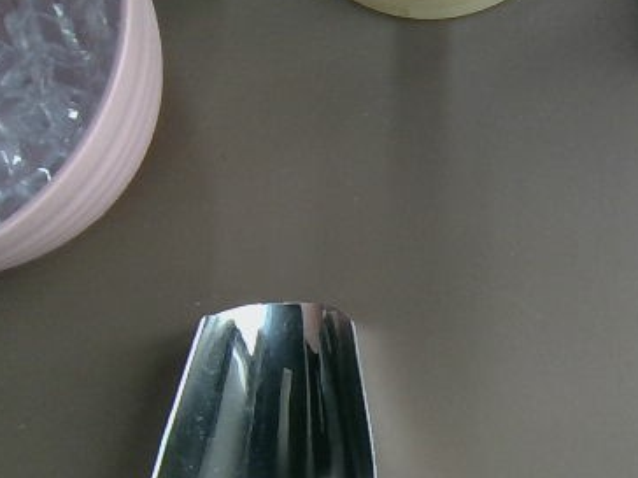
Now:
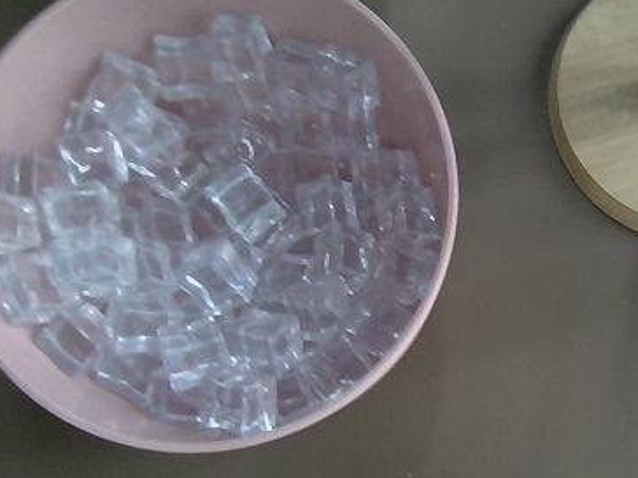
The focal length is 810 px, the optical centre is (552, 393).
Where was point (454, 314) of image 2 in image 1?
[215, 133]
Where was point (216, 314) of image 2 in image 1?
out of view
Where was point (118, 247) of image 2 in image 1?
out of view
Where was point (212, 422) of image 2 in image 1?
out of view
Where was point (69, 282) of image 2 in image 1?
out of view
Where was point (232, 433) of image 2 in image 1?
out of view
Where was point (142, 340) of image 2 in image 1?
out of view
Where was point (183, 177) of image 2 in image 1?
out of view
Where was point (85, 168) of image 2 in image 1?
out of view
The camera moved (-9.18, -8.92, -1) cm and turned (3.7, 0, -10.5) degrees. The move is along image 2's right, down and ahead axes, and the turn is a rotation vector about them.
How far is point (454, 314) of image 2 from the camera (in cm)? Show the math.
Match in image 1: (215, 133)
Lens distortion: small
Without the rotation = (215, 133) rotated by (-3.7, 0, 10.5) degrees = (269, 134)
Parallax in x = 269 - 454 = -185 px
Pixels from centre = 269 - 552 = -283 px
Depth = (focal length * move right - pixels from centre * move ahead) / parallax = (810 * (-9.18) - (-283) * (-1)) / (-185) = (-7435.8 - 283) / (-185) = -7718.8 / (-185) = 41.7 cm
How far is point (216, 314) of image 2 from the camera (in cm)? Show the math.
Match in image 1: out of view, so can't triangulate
Estimated depth ≈ 35.0 cm
